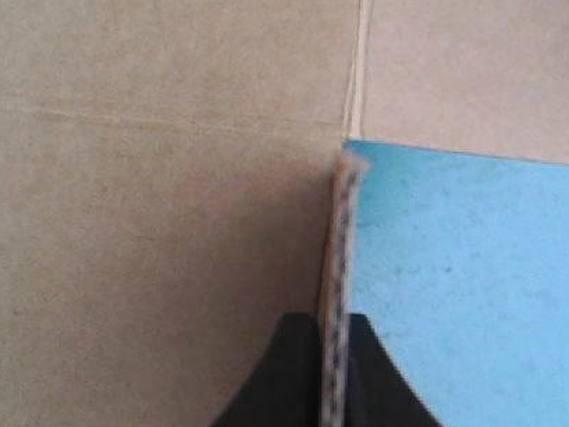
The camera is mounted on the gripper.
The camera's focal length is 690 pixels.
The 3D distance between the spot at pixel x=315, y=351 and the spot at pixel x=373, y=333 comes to 1 centimetre.
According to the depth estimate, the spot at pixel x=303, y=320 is 12 centimetres from the camera.
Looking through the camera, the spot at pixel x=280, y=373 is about 10 centimetres away.
